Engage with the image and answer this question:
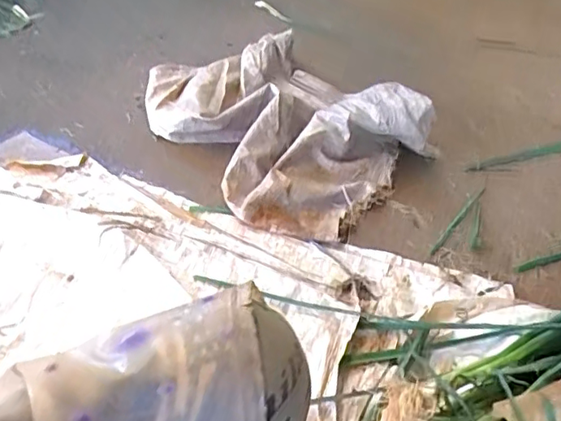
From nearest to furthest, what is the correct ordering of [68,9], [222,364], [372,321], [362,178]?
[222,364] < [372,321] < [362,178] < [68,9]

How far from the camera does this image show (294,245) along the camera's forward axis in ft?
3.198

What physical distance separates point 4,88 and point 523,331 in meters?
1.173

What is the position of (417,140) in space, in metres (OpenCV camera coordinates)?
(0.254, -0.130, 1.031)

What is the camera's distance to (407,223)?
1.021 metres

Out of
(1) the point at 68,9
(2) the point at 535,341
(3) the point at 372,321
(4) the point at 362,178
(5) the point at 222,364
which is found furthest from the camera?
(1) the point at 68,9

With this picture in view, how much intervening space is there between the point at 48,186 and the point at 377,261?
0.602 metres

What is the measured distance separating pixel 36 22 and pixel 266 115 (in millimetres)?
806

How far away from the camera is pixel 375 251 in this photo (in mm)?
970

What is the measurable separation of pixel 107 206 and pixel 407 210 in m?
0.547

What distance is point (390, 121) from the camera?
3.337 feet

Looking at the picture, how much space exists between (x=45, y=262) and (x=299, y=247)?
0.416 meters

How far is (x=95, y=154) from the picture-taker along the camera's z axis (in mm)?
1098

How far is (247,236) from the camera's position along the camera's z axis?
0.979 m

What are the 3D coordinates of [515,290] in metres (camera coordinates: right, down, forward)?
(0.400, 0.136, 0.950)

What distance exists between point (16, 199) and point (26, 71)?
0.520m

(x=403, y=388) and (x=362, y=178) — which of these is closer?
(x=403, y=388)

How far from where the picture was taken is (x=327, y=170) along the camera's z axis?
1.069 m

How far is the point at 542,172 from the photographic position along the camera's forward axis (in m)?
1.119

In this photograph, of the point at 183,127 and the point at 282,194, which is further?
the point at 183,127

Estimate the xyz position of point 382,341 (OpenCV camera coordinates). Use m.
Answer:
(0.151, 0.193, 0.822)

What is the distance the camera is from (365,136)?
1025 millimetres
